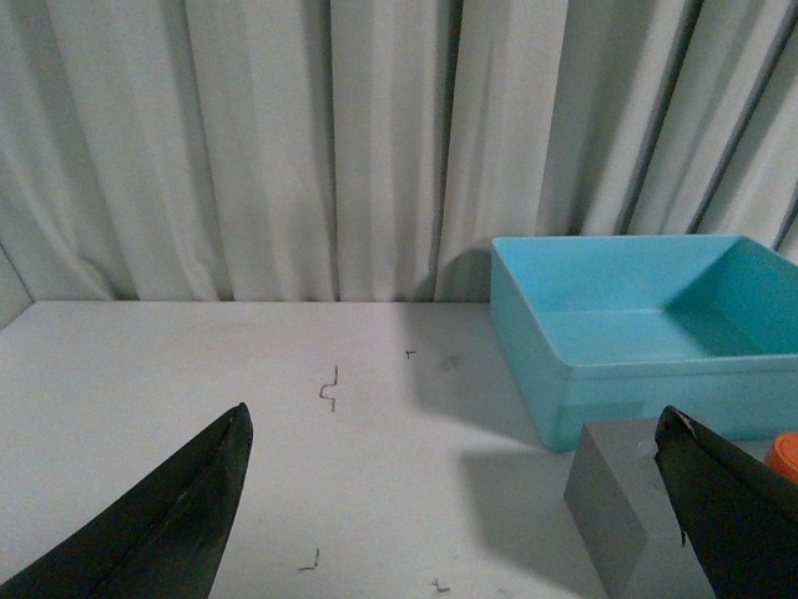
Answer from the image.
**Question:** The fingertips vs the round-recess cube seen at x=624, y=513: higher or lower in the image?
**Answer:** higher

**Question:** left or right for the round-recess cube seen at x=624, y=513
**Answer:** right

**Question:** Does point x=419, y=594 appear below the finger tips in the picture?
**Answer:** yes

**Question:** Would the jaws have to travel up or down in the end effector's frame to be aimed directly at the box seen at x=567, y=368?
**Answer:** down

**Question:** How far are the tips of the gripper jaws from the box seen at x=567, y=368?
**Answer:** ~29.9 centimetres

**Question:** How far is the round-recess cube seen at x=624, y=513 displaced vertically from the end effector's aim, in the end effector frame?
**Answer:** down by 18.8 centimetres

